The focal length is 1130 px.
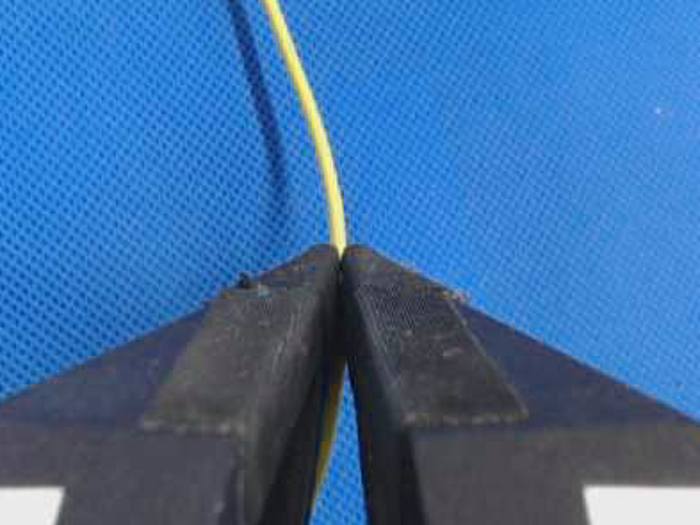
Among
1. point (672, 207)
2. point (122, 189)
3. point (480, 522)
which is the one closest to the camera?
point (480, 522)

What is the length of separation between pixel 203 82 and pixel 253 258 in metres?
0.028

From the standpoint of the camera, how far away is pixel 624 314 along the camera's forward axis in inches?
7.17

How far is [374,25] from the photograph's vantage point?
0.585ft

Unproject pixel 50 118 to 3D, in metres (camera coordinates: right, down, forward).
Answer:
(-0.043, -0.021, 0.163)

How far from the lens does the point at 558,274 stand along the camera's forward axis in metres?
0.180

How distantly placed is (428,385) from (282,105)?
90 mm

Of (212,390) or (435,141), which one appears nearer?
(212,390)

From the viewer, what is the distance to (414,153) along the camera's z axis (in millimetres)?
177

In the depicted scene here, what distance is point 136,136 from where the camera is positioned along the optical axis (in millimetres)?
166

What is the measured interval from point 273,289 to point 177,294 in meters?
0.037

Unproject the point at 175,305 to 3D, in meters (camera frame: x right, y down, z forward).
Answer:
(-0.025, 0.006, 0.163)

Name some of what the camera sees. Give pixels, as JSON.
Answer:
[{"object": "solder", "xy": [298, 82]}]

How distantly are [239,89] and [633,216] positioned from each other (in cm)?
6.7

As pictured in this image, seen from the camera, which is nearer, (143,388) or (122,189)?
(143,388)

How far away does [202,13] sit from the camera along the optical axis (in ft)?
0.562

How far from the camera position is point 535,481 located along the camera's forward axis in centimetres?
7.3

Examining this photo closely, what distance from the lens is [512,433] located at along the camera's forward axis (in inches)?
3.03
